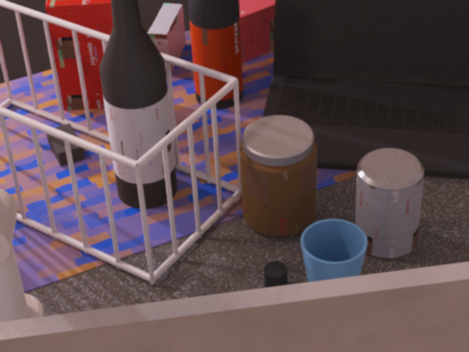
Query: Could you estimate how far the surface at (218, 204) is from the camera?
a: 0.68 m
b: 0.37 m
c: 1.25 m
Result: c
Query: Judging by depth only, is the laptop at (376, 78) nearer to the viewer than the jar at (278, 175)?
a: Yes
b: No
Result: b
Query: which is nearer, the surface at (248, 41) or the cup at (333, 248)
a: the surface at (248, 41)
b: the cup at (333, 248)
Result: b
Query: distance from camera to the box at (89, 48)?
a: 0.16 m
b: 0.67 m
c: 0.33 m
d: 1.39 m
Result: d
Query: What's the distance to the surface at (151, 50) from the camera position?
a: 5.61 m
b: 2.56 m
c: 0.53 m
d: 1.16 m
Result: d
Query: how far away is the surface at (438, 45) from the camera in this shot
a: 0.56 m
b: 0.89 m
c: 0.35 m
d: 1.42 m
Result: d
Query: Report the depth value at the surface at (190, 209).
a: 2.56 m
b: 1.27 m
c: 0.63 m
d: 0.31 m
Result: b
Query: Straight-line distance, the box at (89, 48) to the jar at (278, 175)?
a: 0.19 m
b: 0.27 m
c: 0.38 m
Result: c
